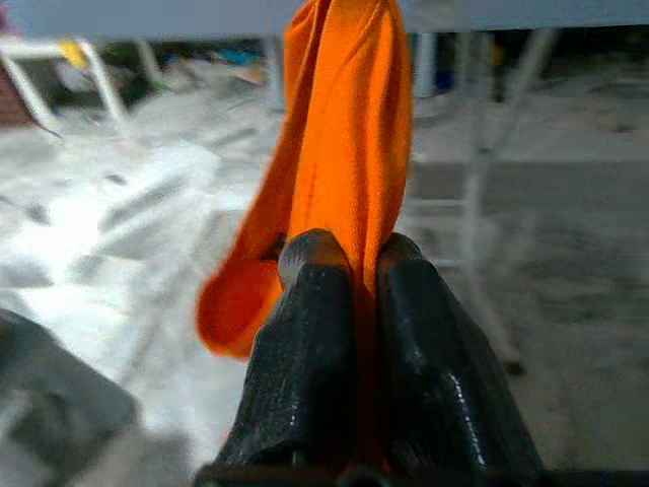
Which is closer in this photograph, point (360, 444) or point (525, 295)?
point (360, 444)

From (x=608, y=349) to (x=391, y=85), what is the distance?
95.3 centimetres

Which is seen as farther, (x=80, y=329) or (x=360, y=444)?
(x=80, y=329)

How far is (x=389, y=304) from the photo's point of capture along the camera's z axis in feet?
0.23

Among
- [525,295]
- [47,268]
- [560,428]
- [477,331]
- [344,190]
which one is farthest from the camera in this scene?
[47,268]

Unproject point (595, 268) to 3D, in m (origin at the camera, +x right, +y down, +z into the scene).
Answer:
(0.634, 0.066, 0.956)

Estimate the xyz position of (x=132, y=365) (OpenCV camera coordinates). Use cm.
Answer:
(-41.6, 27.3, 89.2)

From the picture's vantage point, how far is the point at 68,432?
2.645 ft

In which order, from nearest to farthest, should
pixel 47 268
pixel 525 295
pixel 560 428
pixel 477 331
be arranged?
pixel 477 331, pixel 560 428, pixel 525 295, pixel 47 268

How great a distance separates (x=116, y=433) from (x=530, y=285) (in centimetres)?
92.7

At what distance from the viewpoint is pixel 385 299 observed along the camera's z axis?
7.1 centimetres

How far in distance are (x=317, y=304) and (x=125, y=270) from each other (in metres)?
1.17

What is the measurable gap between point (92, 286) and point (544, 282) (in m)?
1.11

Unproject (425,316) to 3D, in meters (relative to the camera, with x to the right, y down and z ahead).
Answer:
(0.016, 0.012, 0.063)

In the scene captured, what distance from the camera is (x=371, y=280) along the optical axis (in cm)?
7.9

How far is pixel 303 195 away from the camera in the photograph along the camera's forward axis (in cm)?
13.0

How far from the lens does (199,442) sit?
76.9 cm

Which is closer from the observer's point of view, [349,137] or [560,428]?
[349,137]

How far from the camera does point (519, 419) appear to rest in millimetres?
62

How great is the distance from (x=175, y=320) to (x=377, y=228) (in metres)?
0.98

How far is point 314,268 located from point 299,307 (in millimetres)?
10

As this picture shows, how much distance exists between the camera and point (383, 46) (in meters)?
0.10

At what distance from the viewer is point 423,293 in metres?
0.07
